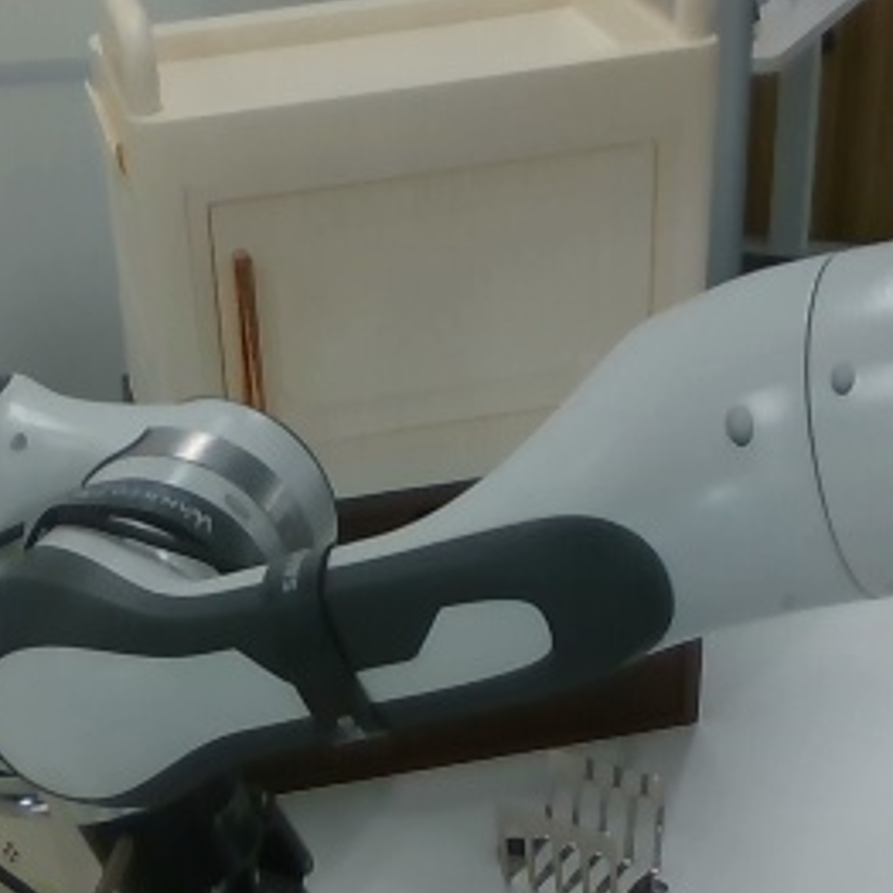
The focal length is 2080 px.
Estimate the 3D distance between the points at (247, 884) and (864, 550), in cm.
38.4
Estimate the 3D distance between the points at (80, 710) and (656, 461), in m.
0.208
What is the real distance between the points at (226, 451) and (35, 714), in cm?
13.1
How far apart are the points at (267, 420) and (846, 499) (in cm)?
24.6
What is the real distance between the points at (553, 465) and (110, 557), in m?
0.161
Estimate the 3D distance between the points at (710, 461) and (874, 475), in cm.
4.8
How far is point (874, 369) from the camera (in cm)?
60.3
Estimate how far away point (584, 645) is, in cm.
64.7
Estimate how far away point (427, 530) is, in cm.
65.9
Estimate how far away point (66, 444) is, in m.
0.787
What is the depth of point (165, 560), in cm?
72.0
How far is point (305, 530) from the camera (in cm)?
78.0
